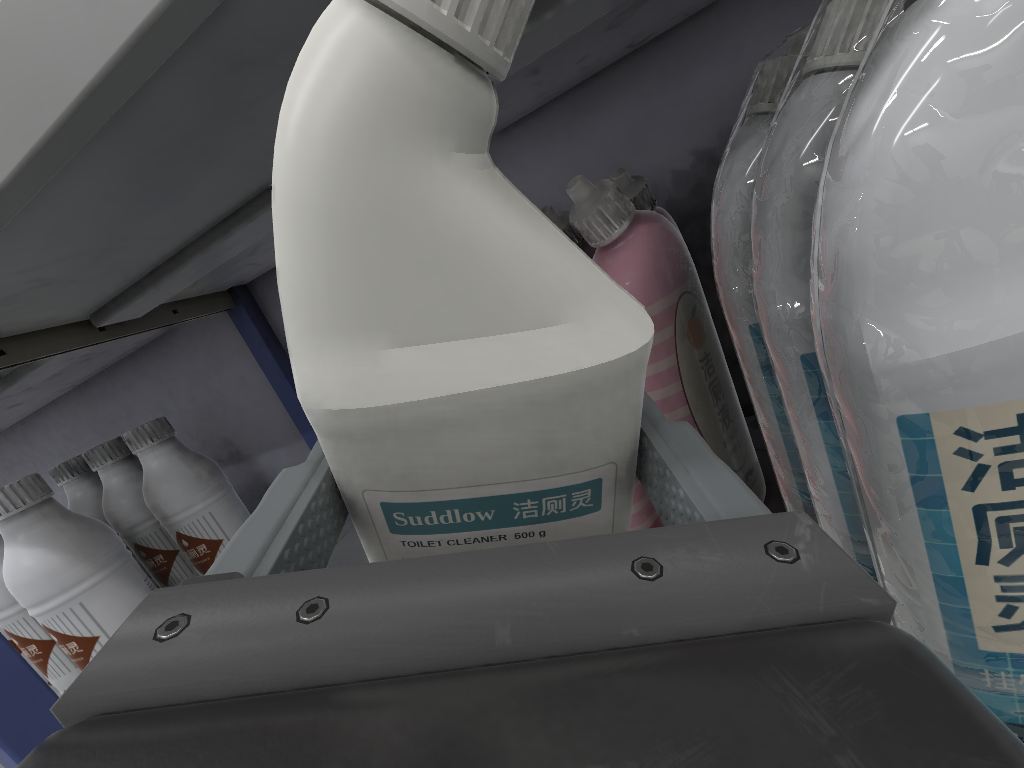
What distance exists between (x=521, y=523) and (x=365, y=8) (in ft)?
0.378

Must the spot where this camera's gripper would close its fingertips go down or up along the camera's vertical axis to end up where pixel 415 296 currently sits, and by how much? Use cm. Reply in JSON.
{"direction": "up", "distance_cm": 3.4}

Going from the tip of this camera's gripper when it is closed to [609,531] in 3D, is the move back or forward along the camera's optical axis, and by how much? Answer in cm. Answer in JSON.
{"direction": "back", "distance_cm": 2.9}

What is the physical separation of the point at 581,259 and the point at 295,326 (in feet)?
0.214

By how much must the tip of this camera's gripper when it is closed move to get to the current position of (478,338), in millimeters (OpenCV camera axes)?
(1, -26, -66)

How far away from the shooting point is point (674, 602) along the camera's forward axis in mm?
62

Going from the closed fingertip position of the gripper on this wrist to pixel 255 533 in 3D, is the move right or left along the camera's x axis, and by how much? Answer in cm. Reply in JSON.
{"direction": "left", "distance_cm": 5.1}

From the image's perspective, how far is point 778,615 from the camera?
5.8 cm

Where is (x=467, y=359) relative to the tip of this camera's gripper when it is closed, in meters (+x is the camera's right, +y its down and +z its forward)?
(-0.001, -0.021, -0.066)

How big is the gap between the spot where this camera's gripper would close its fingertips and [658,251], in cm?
15.8

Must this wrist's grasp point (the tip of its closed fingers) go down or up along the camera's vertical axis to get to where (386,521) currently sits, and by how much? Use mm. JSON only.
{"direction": "down", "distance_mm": 22}

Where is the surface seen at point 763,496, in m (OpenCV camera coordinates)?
(0.176, 0.079, 0.311)

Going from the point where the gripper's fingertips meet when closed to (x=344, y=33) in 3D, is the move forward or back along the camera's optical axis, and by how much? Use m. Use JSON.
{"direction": "back", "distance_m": 0.090}

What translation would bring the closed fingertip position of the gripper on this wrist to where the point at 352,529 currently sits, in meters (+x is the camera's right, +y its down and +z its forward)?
(-0.200, 0.174, 0.420)

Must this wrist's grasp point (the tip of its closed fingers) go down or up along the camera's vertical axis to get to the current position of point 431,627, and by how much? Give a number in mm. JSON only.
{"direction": "down", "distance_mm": 18}

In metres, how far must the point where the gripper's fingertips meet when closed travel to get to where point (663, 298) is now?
0.145

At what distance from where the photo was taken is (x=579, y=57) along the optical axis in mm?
314

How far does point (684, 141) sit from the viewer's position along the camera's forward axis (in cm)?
36.2

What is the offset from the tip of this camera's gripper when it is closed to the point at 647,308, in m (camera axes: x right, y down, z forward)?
(0.084, -0.058, 0.086)

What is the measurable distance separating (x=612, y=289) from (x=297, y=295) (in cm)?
7.0
